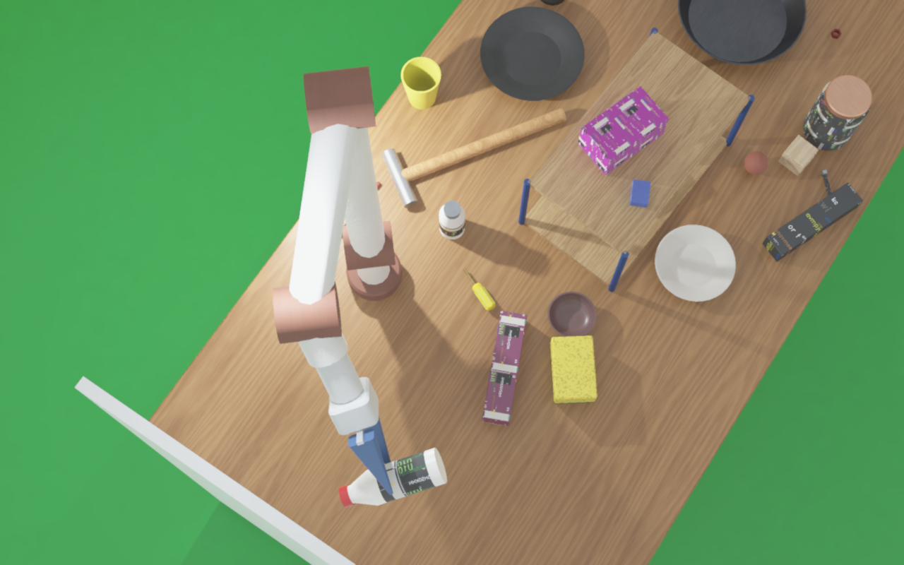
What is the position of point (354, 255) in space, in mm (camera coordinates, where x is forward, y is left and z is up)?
(2125, 159, 44)

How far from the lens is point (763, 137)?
239.4 centimetres

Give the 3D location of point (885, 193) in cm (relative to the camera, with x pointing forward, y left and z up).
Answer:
(330.2, -110.1, 22.5)

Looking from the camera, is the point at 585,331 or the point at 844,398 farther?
the point at 844,398

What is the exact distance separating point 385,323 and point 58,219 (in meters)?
1.347

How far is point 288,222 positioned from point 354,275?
1.040m

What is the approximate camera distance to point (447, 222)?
2268 millimetres

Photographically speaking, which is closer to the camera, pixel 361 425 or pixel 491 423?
pixel 361 425

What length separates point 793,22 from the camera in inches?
96.12

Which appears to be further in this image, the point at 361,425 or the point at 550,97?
the point at 550,97

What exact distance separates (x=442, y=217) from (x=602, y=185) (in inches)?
11.49

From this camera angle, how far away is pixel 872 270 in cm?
324.2

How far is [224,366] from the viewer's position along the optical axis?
226.8 centimetres

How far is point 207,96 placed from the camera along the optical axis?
338.6cm

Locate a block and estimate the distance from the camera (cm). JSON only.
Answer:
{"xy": [640, 193], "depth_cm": 213.6}

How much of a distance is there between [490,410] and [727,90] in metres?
0.676

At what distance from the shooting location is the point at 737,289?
2.308 metres

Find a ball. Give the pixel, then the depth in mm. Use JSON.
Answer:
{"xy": [756, 162], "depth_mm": 2335}

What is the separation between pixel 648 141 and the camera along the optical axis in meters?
2.162
